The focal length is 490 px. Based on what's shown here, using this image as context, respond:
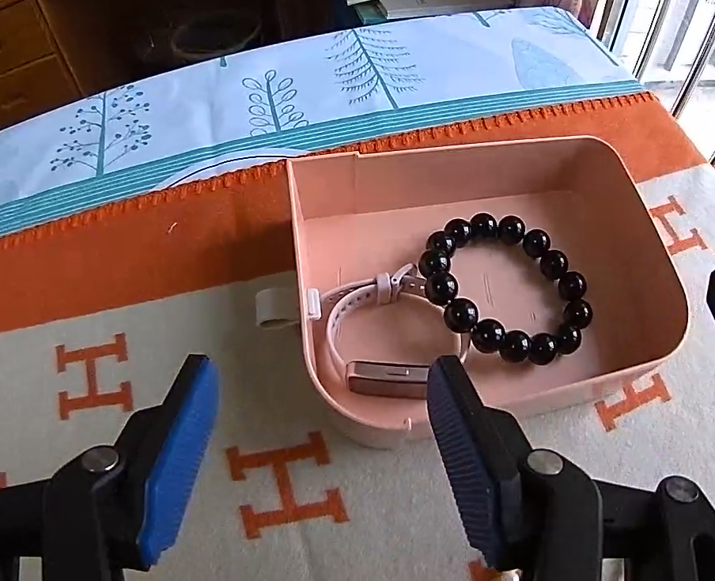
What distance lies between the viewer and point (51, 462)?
20.4 cm

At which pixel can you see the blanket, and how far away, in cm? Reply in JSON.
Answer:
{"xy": [19, 421], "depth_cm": 21.2}

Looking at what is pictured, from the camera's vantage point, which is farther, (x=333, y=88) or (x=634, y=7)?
(x=634, y=7)

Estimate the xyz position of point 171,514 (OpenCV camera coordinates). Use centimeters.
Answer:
(-3.3, 4.2, 7.7)

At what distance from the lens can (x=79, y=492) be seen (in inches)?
2.53

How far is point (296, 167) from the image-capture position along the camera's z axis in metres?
0.229

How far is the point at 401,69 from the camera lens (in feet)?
1.102

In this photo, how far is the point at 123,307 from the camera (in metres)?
0.245

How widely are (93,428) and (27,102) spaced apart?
42.18 inches

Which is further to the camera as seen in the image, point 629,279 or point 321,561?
point 629,279

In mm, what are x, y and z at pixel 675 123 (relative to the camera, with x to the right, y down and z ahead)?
(253, -122, 307)

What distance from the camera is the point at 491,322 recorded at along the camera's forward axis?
20.9cm

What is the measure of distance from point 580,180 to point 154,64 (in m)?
1.136

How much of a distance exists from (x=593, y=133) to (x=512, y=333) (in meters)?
0.181

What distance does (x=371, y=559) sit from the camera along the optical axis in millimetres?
189

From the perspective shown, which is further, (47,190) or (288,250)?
(47,190)

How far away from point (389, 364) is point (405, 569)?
0.303ft

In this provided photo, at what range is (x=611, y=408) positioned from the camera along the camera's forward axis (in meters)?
0.216
